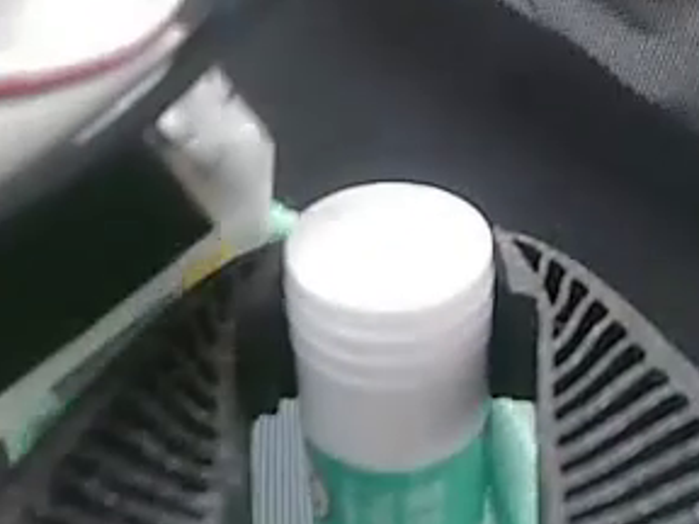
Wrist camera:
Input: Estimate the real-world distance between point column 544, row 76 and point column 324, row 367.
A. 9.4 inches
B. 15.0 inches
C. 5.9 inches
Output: B
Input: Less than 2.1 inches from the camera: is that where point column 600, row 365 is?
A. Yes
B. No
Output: B
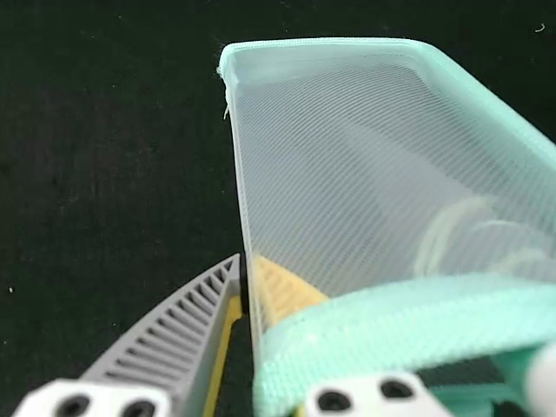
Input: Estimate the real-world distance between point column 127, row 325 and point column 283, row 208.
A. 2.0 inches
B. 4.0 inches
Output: B
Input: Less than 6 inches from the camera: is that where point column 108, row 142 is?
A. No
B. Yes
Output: A
